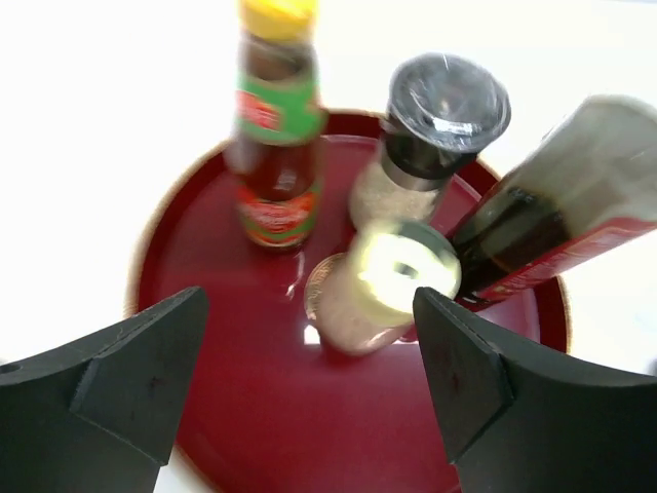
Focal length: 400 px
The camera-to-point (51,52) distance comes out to 34 centimetres.
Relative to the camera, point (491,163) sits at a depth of 35 centimetres.
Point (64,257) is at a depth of 28 centimetres.
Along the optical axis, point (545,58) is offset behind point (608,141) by 25 centimetres.
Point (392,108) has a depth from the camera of 19 centimetres.
